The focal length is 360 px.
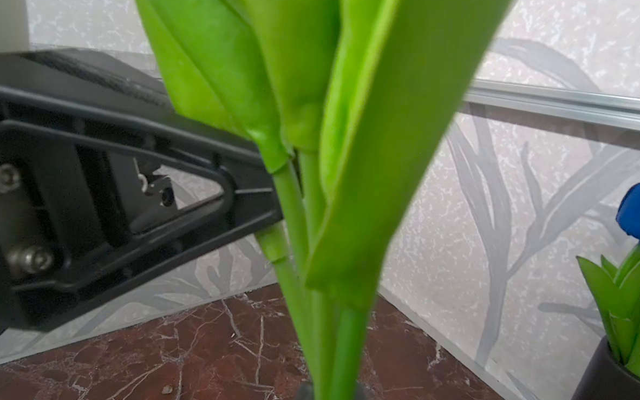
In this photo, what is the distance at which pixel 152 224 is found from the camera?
121 mm

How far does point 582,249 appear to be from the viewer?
449 mm

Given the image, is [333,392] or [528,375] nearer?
[333,392]

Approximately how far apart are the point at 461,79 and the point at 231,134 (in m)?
0.054

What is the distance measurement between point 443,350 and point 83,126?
625 mm

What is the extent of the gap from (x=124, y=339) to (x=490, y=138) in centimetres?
63.1

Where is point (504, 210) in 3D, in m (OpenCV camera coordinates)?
(0.270, 0.014, 0.530)

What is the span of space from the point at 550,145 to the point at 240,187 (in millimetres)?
495

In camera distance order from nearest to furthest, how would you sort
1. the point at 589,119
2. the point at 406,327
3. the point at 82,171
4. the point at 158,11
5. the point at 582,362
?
1. the point at 158,11
2. the point at 82,171
3. the point at 589,119
4. the point at 582,362
5. the point at 406,327

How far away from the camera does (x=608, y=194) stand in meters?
0.419

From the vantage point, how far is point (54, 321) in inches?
3.87

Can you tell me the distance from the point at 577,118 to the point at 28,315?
18.91 inches

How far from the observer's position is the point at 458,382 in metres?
0.539

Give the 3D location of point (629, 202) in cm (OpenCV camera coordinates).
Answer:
(22.2, 0.1, 25.7)

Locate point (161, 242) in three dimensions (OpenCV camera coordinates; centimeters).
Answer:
(-4.0, 1.0, 9.3)

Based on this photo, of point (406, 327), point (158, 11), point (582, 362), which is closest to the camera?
point (158, 11)

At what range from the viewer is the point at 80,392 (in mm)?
496

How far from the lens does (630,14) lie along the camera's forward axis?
378mm

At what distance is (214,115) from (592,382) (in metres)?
0.375

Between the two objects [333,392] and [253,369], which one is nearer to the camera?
[333,392]

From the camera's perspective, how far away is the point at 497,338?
56.8 cm

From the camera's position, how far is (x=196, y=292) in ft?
2.459

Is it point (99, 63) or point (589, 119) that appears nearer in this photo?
point (99, 63)
